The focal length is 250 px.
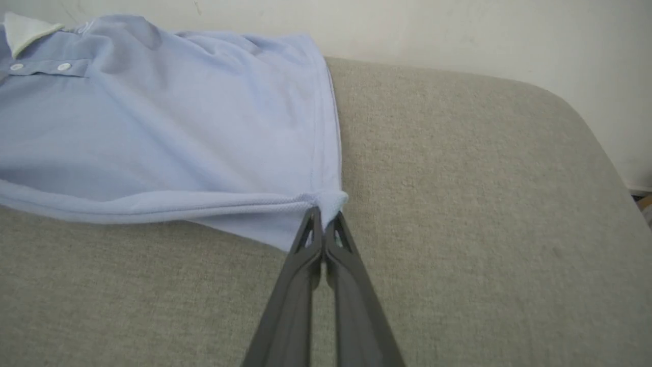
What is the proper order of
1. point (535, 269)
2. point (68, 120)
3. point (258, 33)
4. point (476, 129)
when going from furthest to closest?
point (258, 33), point (476, 129), point (68, 120), point (535, 269)

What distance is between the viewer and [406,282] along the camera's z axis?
162 millimetres

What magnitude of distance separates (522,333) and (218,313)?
0.187 meters

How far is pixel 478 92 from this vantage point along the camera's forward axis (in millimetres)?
300

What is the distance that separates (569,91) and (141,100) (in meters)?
0.637

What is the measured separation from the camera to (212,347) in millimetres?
139

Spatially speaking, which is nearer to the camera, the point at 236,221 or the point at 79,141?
the point at 236,221

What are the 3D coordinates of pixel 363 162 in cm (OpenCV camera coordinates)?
(3.3, -1.6, 21.5)

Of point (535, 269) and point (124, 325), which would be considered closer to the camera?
point (124, 325)

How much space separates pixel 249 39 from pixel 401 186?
8.85 inches

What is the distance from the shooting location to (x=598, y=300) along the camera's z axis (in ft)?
0.543

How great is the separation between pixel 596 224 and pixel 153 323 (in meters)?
0.337

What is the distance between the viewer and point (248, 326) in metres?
0.144

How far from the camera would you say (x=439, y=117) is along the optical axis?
0.857 ft

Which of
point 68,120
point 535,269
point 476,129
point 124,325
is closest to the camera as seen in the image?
point 124,325

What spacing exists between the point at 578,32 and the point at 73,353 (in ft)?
2.134

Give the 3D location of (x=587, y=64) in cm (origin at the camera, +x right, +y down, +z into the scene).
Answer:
(43.0, -19.2, 38.6)

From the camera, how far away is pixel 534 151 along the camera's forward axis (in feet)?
0.800

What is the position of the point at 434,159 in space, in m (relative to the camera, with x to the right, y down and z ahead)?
(0.098, -0.020, 0.224)

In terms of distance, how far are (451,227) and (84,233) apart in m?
0.257

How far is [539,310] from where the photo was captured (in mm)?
159

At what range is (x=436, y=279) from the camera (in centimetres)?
16.4

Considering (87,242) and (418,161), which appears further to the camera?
(418,161)
